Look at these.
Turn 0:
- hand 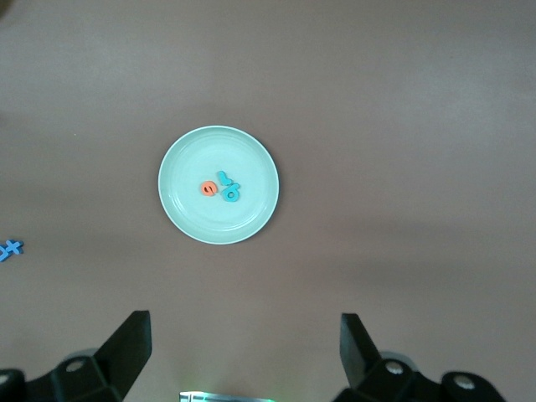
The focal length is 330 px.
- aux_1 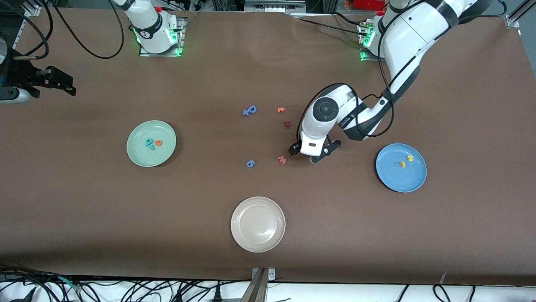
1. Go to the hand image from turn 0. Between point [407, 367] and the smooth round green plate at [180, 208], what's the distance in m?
Approximately 0.494 meters.
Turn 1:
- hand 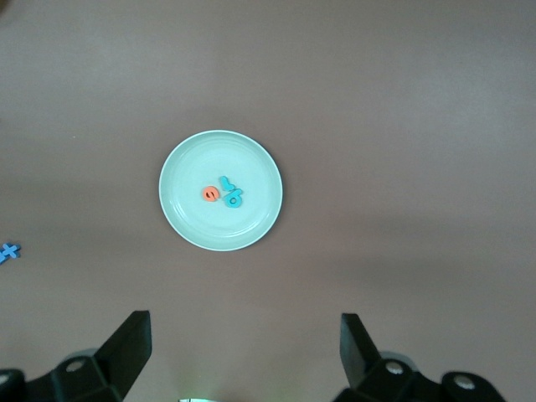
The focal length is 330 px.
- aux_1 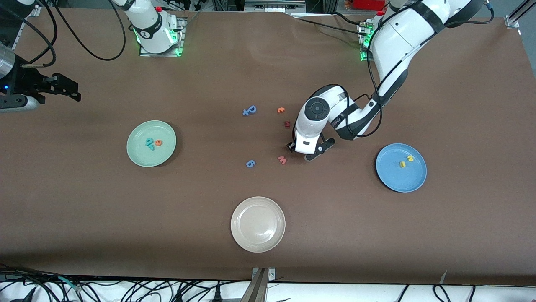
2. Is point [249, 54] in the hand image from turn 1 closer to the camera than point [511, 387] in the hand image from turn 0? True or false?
True.
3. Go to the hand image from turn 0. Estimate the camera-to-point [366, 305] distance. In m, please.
Approximately 0.601 meters.
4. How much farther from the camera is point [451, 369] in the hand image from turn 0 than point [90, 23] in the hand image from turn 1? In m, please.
0.134 meters.
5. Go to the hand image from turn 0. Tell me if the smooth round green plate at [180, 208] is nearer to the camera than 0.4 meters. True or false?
False.
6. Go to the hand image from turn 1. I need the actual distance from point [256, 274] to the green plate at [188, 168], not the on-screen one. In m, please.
Approximately 0.219 meters.
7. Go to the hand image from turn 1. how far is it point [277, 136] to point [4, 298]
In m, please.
Approximately 0.586 meters.
